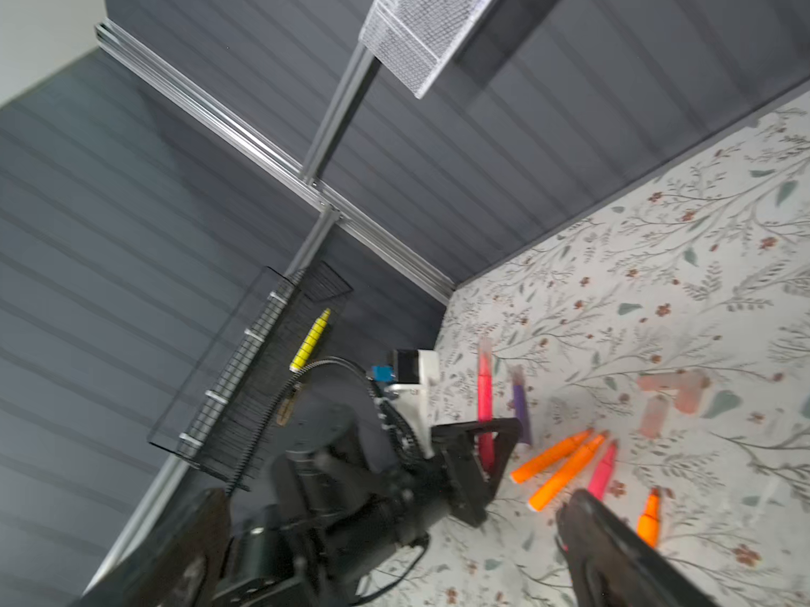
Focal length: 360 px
How far is the orange pen at (x=580, y=460) from my fingertips? [m] Format: JSON
Answer: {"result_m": 0.387}
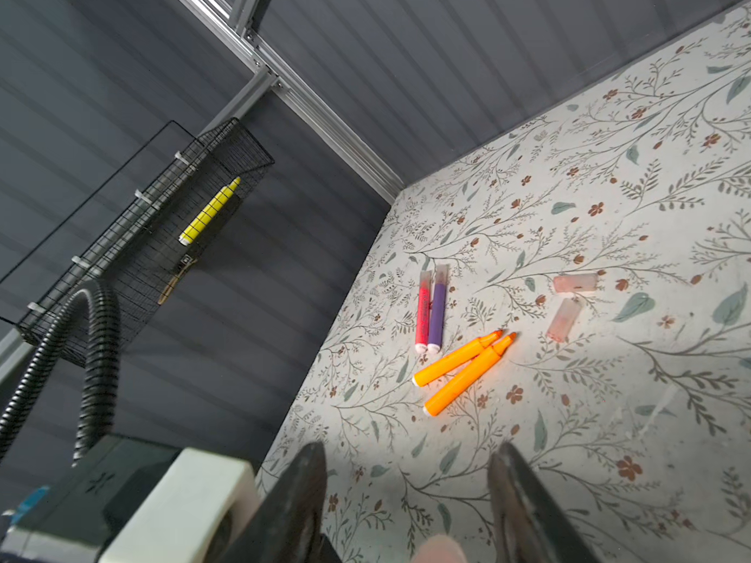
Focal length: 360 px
How far is the orange pen at (x=487, y=359) from my fingertips? [m] Format: JSON
Answer: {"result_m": 0.282}
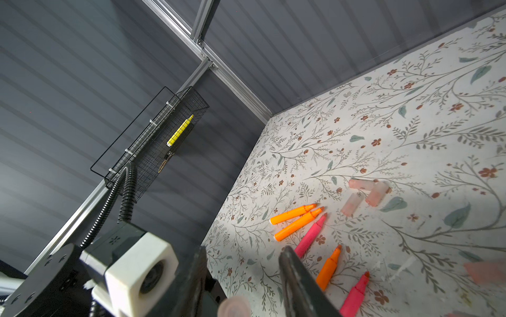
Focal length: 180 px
How far is the pale pink pen cap at (x=380, y=188) from my fingertips? [m] Format: JSON
Answer: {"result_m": 0.275}
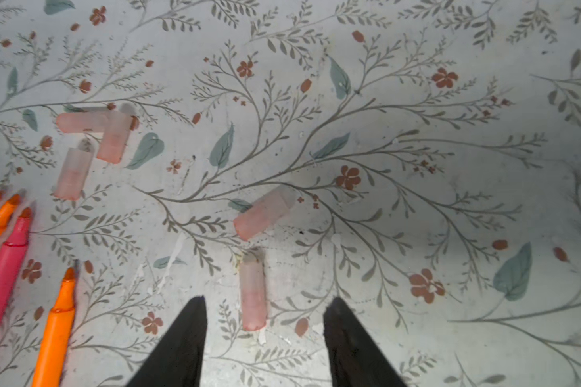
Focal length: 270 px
How far is the floral-print table cover at (x=424, y=76) from my fingertips? [m] Format: JSON
Answer: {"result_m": 0.174}
